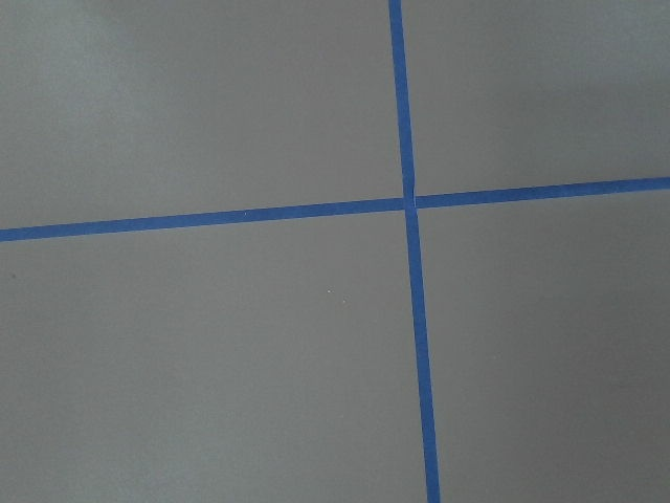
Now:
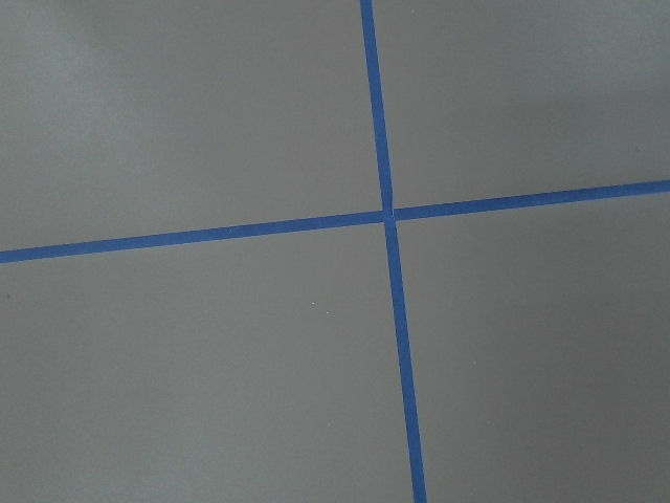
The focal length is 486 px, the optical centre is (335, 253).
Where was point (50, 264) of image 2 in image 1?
[57, 244]
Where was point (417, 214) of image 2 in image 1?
[439, 202]
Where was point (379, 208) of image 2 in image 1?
[400, 194]
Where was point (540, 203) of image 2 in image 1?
[568, 195]
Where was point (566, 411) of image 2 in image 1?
[587, 409]
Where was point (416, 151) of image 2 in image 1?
[440, 136]
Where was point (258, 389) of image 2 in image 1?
[269, 378]
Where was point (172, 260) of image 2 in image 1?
[183, 243]
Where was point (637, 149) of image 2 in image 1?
[669, 141]
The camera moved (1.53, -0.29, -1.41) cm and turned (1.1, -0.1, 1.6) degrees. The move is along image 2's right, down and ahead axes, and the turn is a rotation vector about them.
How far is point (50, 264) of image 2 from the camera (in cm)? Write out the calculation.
Same point in image 1: (57, 244)
Lens distortion: small
Without the rotation = (57, 244) rotated by (-1.1, 0.1, -1.6) degrees = (58, 261)
Parallax in x = 58 − 50 = 8 px, too small to triangulate
Depth ≈ 42.0 cm
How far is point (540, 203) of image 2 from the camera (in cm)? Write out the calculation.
Same point in image 1: (568, 195)
Lens distortion: small
Without the rotation = (568, 195) rotated by (-1.1, 0.1, -1.6) degrees = (567, 198)
Parallax in x = 567 − 540 = 27 px
Pixels from centre = 567 − 335 = 232 px
Depth = (focal length × move right − pixels from centre × move ahead) / parallax = (486 × 1.53 − 232 × (-1.41)) / 27 = (743.58 − (-327.12)) / 27 = 1070.7 / 27 = 39.7 cm
